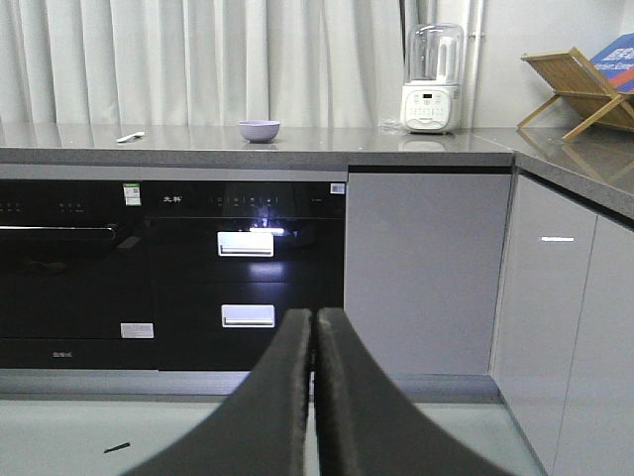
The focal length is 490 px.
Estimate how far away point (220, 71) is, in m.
1.91
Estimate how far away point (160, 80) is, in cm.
191.7
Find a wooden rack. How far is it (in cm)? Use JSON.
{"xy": [573, 78], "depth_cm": 158.2}
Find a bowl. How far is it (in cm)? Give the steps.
Position in the image: (256, 131)
Edges: (240, 131), (277, 131)
Apparent size = 277 - 240 = 37 px
True size ≈ 11.2 cm
Distance from the camera = focal length · true size / apparent size = 490 · 11.2 / 37 = 148.3 cm
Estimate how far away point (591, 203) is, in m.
1.03
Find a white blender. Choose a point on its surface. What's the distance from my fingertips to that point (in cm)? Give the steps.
Where the fingertips would meet: pixel (317, 346), depth ≈ 12.0 cm
White blender: pixel (430, 106), depth ≈ 168.0 cm
Forward = object depth - fingertip depth = 168.0 - 12.0 = 156.0 cm
Right of the fingertips ≈ 38.5 cm
Down from the fingertips ≈ -42.7 cm
Total distance = √(forward² + right² + down²) = √(156.0² + 38.5² + (-42.7)²) = 166.3 cm
